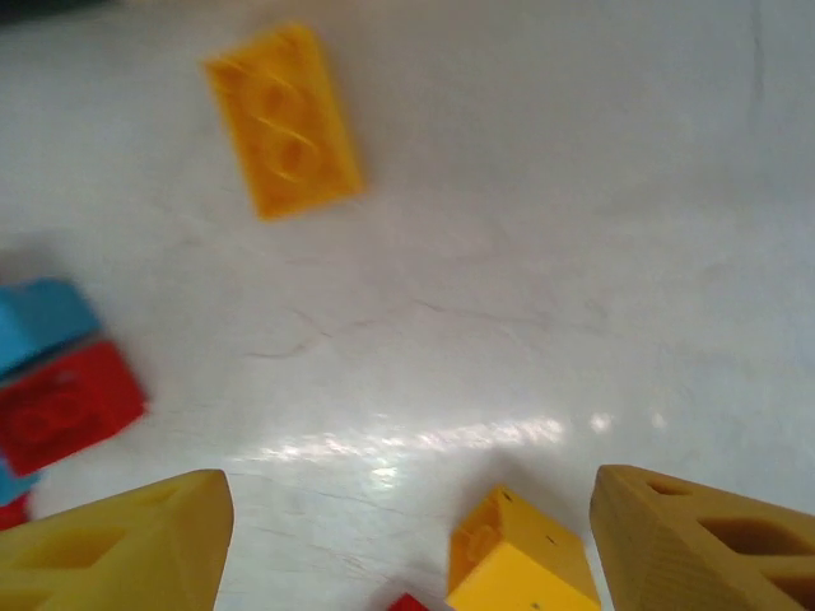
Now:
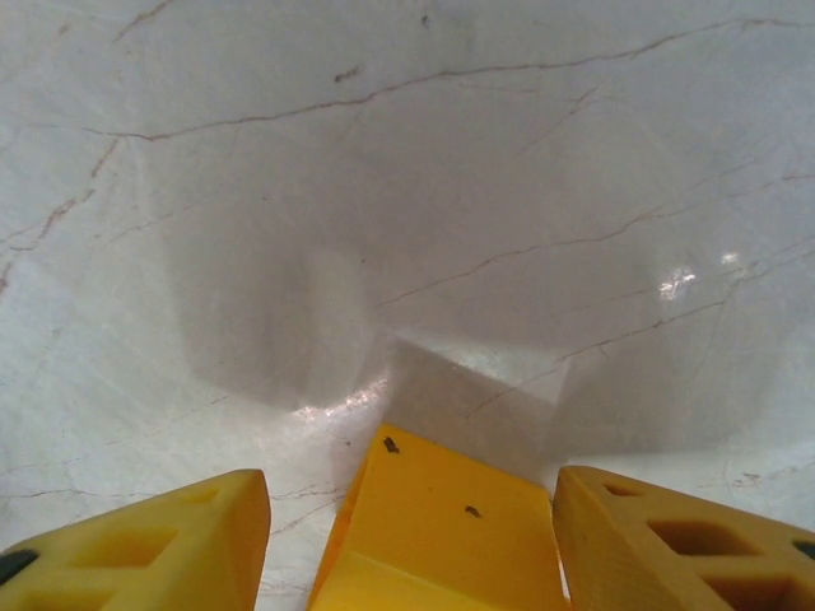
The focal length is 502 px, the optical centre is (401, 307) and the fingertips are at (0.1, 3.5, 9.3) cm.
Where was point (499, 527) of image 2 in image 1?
[563, 551]
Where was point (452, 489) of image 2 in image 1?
[541, 526]
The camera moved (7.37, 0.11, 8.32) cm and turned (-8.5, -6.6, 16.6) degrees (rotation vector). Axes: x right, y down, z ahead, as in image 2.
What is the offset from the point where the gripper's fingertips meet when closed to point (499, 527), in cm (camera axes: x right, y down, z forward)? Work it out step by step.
Same point in image 1: (563, 551)
Lens distortion: small
Corrected for the turn = (563, 551) rotated by (8.5, 6.6, -16.6) degrees = (672, 412)
Shift in x = 672 − 499 = 173 px
Pixels from centre = 672 − 401 = 271 px
Depth = (focal length × move right − pixels from centre × move ahead) ÷ shift = (502 × 7.37 − 271 × 8.32) ÷ 173 = (3699.74 − 2254.72) ÷ 173 = 1445.02 ÷ 173 = 8.4 cm
Right of the camera = (x − centre x) × depth ÷ focal length = (499 − 401) × 8.4 ÷ 502 = 1.6 cm
Down from the camera = (y − centre y) × depth ÷ focal length = (527 − 307) × 8.4 ÷ 502 = 3.7 cm
Offset = (right, down, depth) − fingertips = (1.6, 3.7, 8.4) − (0.1, 3.5, 9.3) = (1.5, 0.2, -0.9) cm
Would the fingertips close on that exact spot? yes
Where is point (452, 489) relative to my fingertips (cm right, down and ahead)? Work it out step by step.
Same point in image 1: (541, 526)
Lens distortion: small
Corrected for the turn = (541, 526) rotated by (8.5, 6.6, -16.6) degrees = (644, 395)
Shift in x = 644 − 452 = 192 px
Pixels from centre = 644 − 401 = 243 px
Depth = (focal length × move right − pixels from centre × move ahead) ÷ shift = (502 × 7.37 − 243 × 8.32) ÷ 192 = (3699.74 − 2021.76) ÷ 192 = 1677.98 ÷ 192 = 8.7 cm
Right of the camera = (x − centre x) × depth ÷ focal length = (452 − 401) × 8.7 ÷ 502 = 0.9 cm
Down from the camera = (y − centre y) × depth ÷ focal length = (489 − 307) × 8.7 ÷ 502 = 3.2 cm
Offset = (right, down, depth) − fingertips = (0.9, 3.2, 8.7) − (0.1, 3.5, 9.3) = (0.8, -0.3, -0.6) cm
Would the fingertips close on that exact spot? yes
